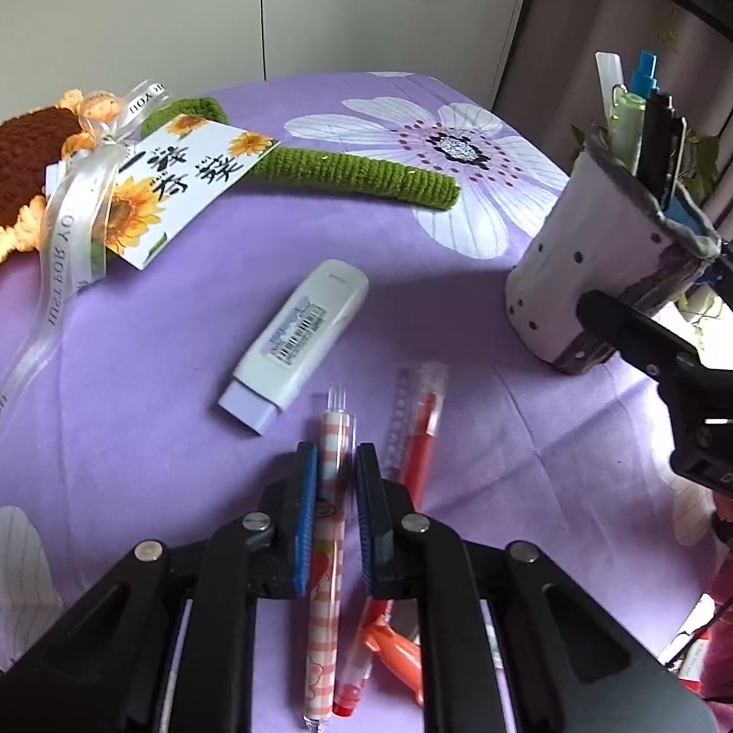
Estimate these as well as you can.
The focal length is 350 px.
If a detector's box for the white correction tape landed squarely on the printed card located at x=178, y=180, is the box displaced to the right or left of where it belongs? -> Left.
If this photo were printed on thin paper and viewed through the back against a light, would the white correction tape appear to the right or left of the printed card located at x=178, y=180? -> Left.
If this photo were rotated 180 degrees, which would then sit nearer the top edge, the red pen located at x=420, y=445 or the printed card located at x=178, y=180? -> The red pen.
